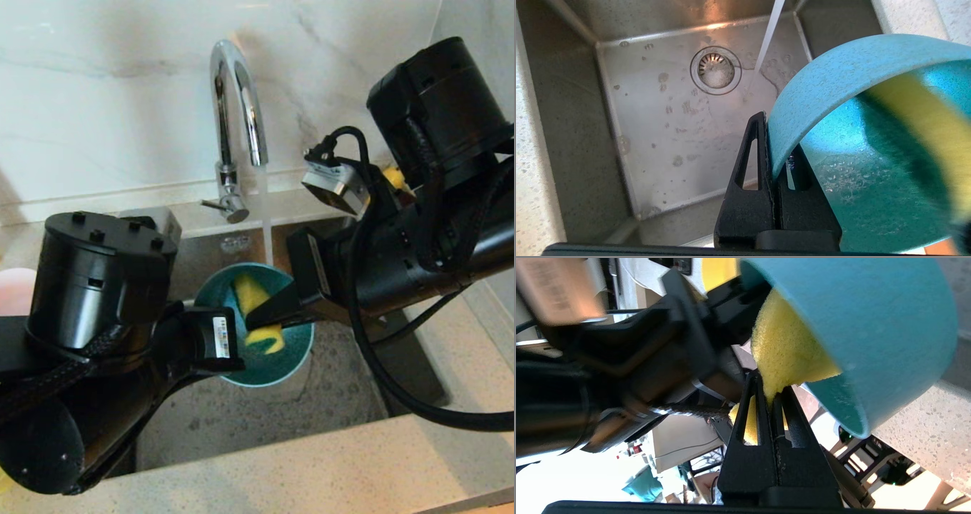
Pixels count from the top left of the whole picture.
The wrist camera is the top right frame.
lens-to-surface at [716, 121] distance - 50 cm
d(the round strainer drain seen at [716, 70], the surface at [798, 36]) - 23 cm
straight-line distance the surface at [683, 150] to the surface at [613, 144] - 13 cm
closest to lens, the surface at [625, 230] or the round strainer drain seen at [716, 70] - the surface at [625, 230]
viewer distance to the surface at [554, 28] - 33 cm
